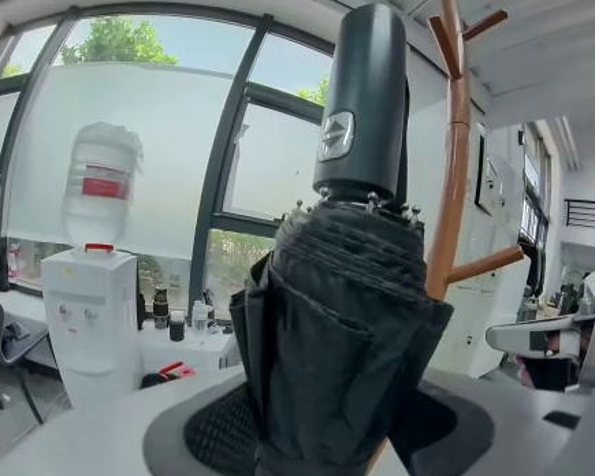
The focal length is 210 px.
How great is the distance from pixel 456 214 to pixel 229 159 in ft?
4.011

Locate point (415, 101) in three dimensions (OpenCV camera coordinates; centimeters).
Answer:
(77.9, -96.8, 119.1)

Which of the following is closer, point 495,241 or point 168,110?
point 495,241

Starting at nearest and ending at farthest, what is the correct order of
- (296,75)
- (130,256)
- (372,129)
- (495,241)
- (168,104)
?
(372,129)
(130,256)
(495,241)
(168,104)
(296,75)

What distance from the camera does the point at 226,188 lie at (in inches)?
47.65

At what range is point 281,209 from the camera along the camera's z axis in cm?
131.8

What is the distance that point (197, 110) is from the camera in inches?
44.67

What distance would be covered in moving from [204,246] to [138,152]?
59.5 centimetres

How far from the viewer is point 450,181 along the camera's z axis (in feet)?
0.703

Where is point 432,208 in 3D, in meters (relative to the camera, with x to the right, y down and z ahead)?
(0.575, -0.140, 0.786)

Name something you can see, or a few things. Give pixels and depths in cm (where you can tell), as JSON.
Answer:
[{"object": "brown wooden coat stand", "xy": [452, 175], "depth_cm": 21.4}, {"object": "folded black umbrella", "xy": [345, 353]}]

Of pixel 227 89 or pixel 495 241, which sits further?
pixel 227 89

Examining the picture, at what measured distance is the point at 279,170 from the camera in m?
1.293

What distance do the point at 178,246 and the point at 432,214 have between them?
4.390 feet

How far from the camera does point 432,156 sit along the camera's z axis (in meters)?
0.826

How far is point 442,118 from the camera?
791 millimetres

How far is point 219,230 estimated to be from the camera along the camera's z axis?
4.012 feet

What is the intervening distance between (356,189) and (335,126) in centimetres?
3.1
